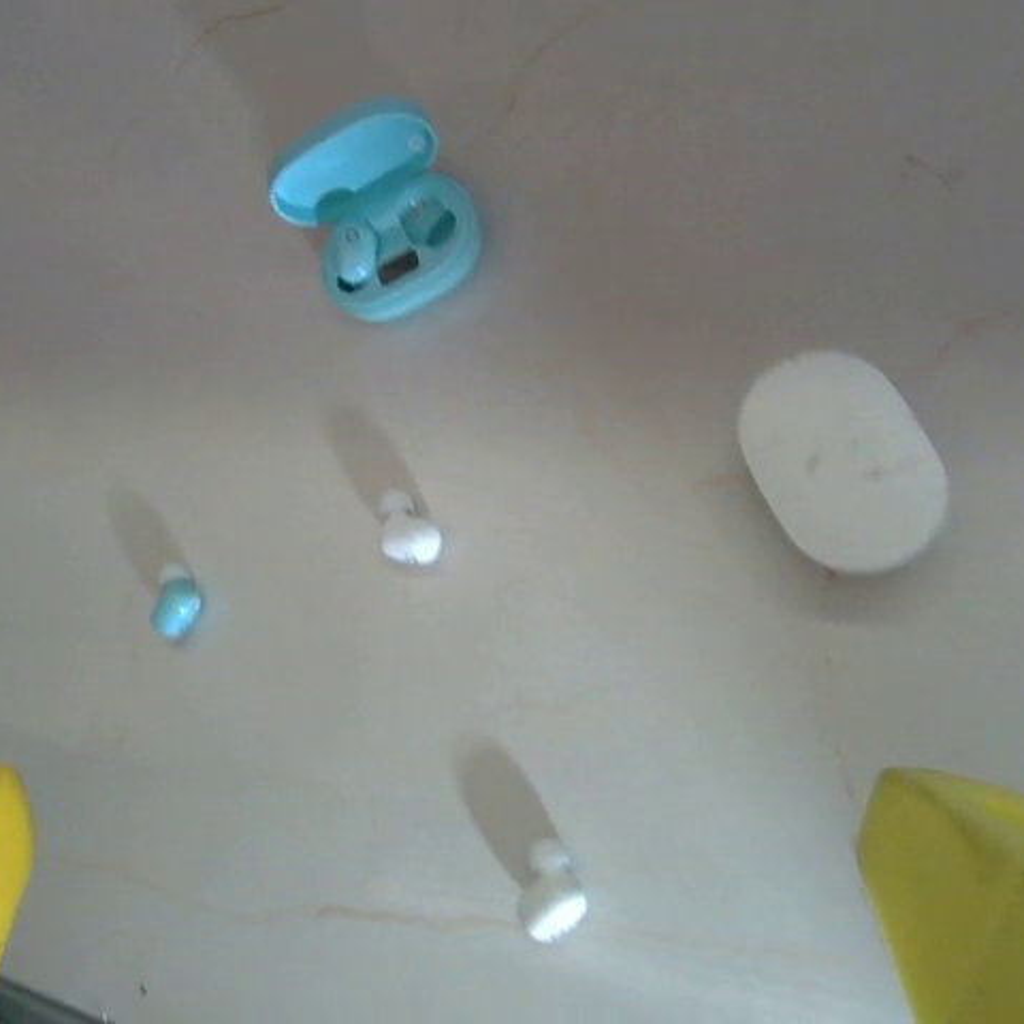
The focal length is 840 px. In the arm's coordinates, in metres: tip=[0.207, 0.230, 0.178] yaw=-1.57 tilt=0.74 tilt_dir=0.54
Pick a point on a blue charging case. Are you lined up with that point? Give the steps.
Blue charging case: pixel (357, 176)
Spot straight below the gripper: (687, 709)
Offset right in the picture ≈ -0.095 m
Offset up in the picture ≈ 0.170 m
Picture right, in the arm's axes = (cos(yaw), sin(yaw)) = (cos(-1.57), sin(-1.57)) = (0.001, -1.000)
Picture up, in the arm's axes = (-sin(yaw), cos(yaw)) = (1.000, 0.001)
Move = offset right * picture right + offset up * picture up = -0.095 * (0.001, -1.000) + 0.170 * (1.000, 0.001) = (0.170, 0.095) m
New position = tip + move = (0.207, 0.230) + (0.170, 0.095) = (0.377, 0.325) m
Distance to move = sqrt(0.170^2 + 0.095^2) = 0.195 m
Lined up (within 0.02 m)? 0.195 >= 0.02, so no
